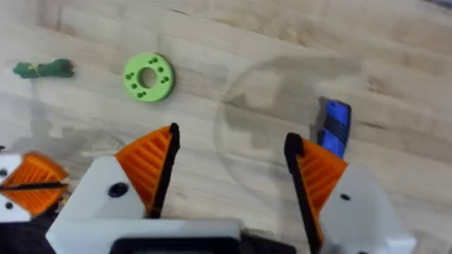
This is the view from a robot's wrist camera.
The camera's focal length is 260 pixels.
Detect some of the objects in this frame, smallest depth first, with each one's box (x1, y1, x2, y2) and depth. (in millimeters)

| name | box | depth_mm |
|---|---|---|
| blue plastic object | [317, 100, 352, 158] | 435 |
| green plastic ring | [123, 53, 174, 102] | 458 |
| green rolled cloth | [13, 59, 74, 78] | 460 |

